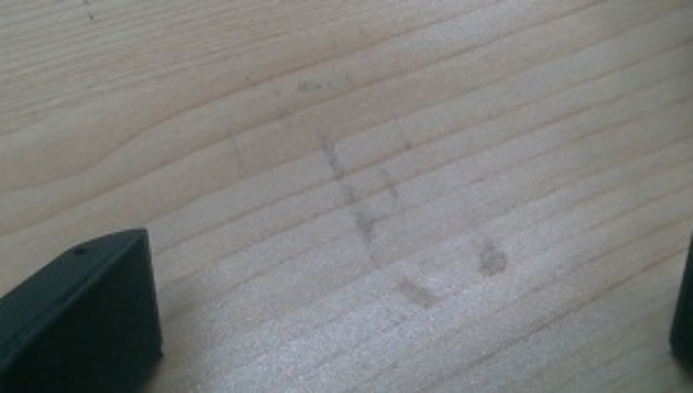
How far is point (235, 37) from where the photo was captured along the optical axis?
0.482ft

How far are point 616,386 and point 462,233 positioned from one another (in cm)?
4.6

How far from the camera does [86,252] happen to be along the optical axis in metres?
0.08

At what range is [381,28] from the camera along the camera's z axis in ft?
0.48

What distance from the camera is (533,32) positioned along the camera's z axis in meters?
0.15

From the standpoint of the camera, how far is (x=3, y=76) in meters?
0.14

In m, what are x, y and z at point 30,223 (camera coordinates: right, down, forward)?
(-0.074, 0.006, 0.124)

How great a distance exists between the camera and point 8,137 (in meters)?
0.14

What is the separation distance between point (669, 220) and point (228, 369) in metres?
0.11

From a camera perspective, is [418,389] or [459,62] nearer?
[418,389]

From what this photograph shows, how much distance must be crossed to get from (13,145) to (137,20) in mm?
47

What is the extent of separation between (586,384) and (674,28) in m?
0.10

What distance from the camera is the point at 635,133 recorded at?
133mm

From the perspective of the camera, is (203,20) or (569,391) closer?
(569,391)

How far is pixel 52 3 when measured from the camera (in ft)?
0.51

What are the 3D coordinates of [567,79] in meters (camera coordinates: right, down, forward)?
(0.059, -0.031, 0.140)

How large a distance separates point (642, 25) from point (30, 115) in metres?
0.17

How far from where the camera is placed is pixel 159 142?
134 mm

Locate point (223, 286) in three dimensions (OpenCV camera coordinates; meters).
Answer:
(-0.027, 0.020, 0.118)

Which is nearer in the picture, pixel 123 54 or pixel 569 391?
pixel 569 391

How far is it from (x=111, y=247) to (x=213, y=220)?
0.145ft
